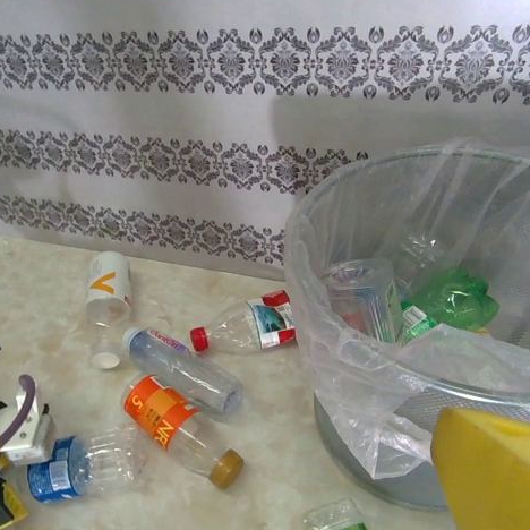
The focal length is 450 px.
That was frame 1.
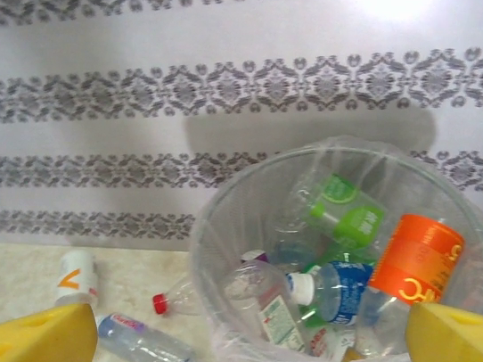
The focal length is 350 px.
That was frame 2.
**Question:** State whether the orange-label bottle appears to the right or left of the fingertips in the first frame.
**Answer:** left

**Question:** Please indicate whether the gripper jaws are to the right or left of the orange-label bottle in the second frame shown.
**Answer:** left

